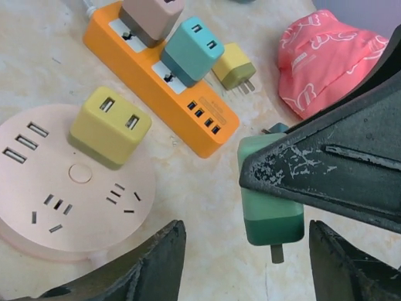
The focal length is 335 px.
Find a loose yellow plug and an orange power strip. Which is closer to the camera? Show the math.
Loose yellow plug: at (236, 65), depth ≈ 37.9 cm
Orange power strip: at (169, 86), depth ≈ 30.0 cm
Comparison: 30.0 < 37.9
Answer: orange power strip
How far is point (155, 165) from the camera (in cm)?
29.8
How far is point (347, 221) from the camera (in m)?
0.445
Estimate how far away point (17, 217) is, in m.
0.194
